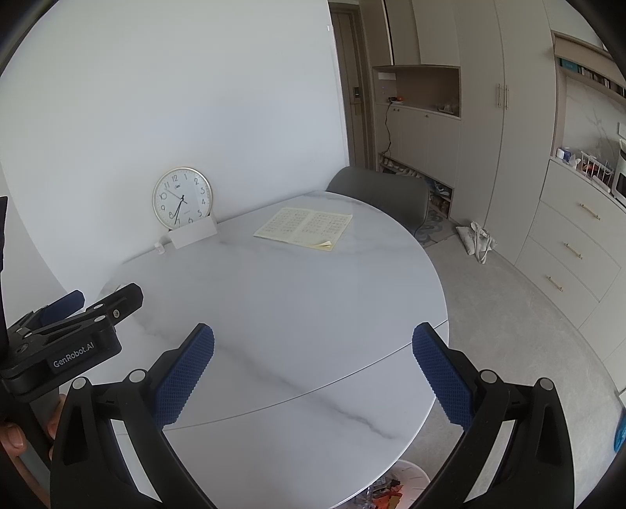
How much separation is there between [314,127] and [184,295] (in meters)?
0.831

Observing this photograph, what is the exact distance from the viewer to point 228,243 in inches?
33.80

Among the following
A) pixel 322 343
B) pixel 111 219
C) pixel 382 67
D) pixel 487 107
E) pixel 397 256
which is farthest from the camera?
pixel 382 67

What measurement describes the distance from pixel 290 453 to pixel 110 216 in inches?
41.53

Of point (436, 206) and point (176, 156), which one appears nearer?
point (176, 156)

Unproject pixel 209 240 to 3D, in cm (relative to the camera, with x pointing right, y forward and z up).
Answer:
(-40.5, 88.9, 6.8)

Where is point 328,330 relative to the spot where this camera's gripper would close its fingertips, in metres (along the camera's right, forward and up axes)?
(0.036, 0.401, -0.126)

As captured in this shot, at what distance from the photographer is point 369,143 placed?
8.778 feet

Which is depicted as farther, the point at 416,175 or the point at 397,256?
the point at 416,175

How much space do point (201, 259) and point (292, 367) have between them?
1.766 ft

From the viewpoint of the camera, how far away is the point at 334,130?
974 millimetres

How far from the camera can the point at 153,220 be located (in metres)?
0.852

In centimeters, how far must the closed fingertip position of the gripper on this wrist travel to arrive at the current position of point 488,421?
9.9

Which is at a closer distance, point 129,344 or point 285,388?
point 285,388

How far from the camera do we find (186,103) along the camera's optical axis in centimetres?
66.5

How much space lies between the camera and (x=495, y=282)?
1.399 meters

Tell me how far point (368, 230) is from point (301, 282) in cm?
30.1

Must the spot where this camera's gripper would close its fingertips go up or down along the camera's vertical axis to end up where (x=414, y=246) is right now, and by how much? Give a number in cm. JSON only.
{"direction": "up", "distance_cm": 7.2}

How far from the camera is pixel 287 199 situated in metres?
1.071

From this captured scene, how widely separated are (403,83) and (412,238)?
2.351m

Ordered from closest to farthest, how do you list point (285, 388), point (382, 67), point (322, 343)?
1. point (285, 388)
2. point (322, 343)
3. point (382, 67)

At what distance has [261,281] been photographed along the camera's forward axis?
683 mm

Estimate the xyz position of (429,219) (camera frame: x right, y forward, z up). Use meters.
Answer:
(1.105, 2.071, 0.366)

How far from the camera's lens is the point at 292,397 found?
0.419 meters

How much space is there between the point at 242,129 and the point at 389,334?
2.835ft

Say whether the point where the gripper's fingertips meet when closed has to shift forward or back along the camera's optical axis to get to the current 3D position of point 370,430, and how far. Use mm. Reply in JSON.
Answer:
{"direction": "forward", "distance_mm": 218}

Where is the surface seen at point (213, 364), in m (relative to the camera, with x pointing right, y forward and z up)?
(-0.231, 0.491, -0.246)
